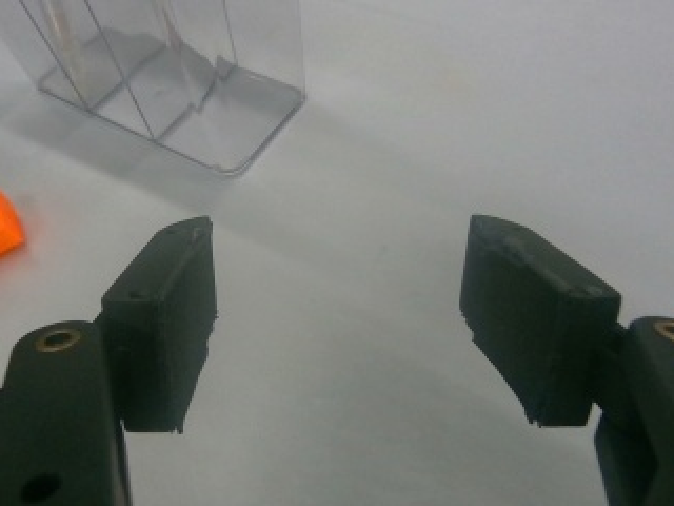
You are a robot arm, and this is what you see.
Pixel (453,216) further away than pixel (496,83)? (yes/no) no
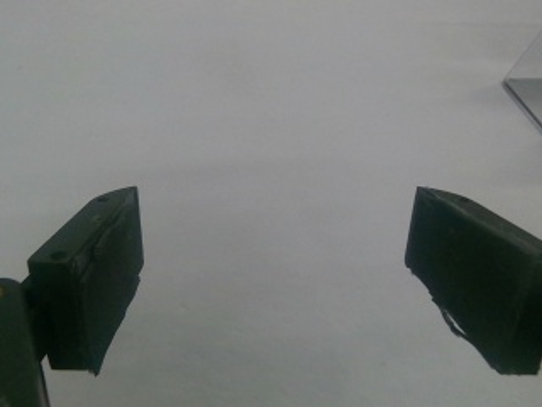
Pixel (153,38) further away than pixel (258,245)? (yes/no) yes
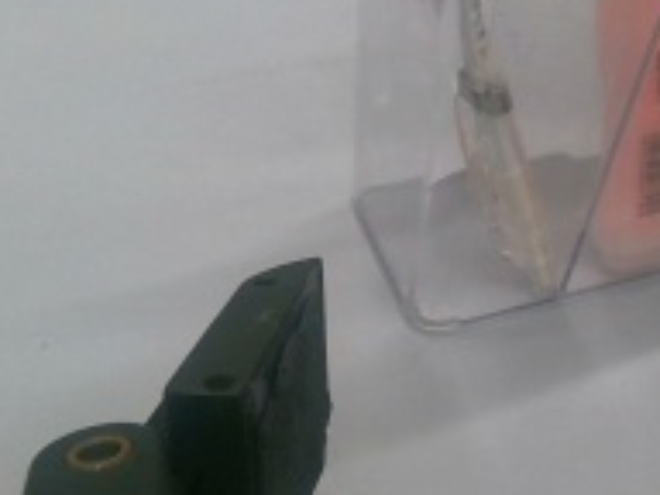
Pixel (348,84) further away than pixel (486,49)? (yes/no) yes
